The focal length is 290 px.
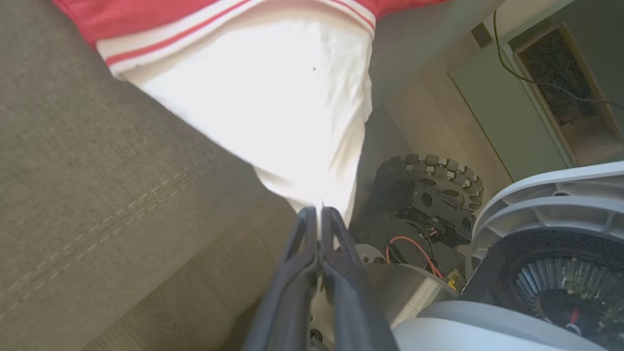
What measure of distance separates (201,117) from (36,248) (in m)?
0.094

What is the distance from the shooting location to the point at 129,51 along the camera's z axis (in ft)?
0.432

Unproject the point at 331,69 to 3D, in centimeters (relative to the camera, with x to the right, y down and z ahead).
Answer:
(1.0, -5.2, 14.5)

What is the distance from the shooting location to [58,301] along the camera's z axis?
0.130 metres

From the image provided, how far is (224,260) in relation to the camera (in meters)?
0.447

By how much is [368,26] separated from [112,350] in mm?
549

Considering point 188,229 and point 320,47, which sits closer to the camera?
point 320,47

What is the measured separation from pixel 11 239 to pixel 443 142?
834 millimetres

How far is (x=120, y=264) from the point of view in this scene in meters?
0.147

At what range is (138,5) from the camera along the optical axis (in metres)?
0.135

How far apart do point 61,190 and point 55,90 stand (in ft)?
0.151

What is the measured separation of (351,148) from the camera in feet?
0.456

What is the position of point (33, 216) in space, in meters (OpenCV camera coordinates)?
(-0.123, 0.018, 0.126)

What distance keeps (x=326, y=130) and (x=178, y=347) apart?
1.579ft

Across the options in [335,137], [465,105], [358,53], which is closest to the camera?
[335,137]

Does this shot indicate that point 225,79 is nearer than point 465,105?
Yes

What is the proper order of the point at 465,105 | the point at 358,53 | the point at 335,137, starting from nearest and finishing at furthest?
the point at 335,137, the point at 358,53, the point at 465,105

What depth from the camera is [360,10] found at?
0.527 ft

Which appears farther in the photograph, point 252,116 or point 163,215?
point 163,215

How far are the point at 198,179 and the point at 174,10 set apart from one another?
8.6cm

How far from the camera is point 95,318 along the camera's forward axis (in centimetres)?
14.3

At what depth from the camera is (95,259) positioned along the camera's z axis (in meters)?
0.140

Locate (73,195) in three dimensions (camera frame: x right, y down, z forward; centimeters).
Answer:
(-11.1, 0.9, 13.5)
